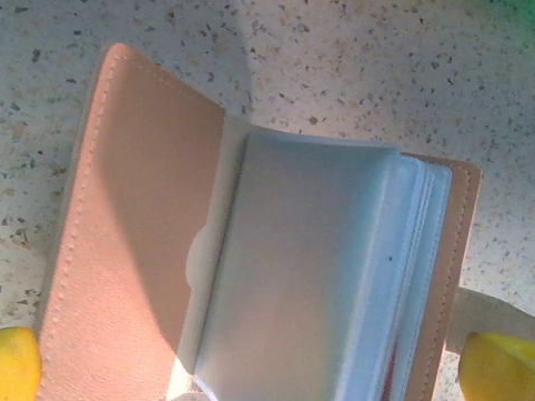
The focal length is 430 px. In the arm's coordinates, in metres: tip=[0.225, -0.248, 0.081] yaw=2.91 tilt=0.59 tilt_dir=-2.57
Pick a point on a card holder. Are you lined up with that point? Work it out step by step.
Card holder: at (159, 154)
Spot straight below the gripper: (183, 294)
Gap right in the image ~ -0.009 m
Gap up in the image ~ 0.044 m
Image right, in the arm's axes = (cos(yaw), sin(yaw)) = (cos(2.91), sin(2.91)) = (-0.973, 0.230)
Image up, in the arm's axes = (-sin(yaw), cos(yaw)) = (-0.230, -0.973)
Move = gap right * image right + gap up * image up = -0.009 * (-0.973, 0.230) + 0.044 * (-0.230, -0.973) = (-0.001, -0.045) m
New position = tip + move = (0.225, -0.248) + (-0.001, -0.045) = (0.224, -0.293) m
Distance to move = sqrt((-0.001)**2 + (-0.045)**2) = 0.045 m
Lined up (within 0.02 m)? 0.045 >= 0.02, so no
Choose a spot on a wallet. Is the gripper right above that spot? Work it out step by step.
Wallet: at (258, 312)
Spot straight below the gripper: (183, 294)
Gap right in the image ~ 0.022 m
Gap up in the image ~ -0.006 m
Image right, in the arm's axes = (cos(yaw), sin(yaw)) = (cos(2.91), sin(2.91)) = (-0.973, 0.230)
Image up, in the arm's axes = (-sin(yaw), cos(yaw)) = (-0.230, -0.973)
Move = gap right * image right + gap up * image up = 0.022 * (-0.973, 0.230) + (-0.006) * (-0.230, -0.973) = (-0.020, 0.011) m
New position = tip + move = (0.225, -0.248) + (-0.020, 0.011) = (0.205, -0.237) m
Distance to move = sqrt((-0.020)**2 + 0.011**2) = 0.023 m
Lined up (within 0.02 m)? 0.023 >= 0.02, so no
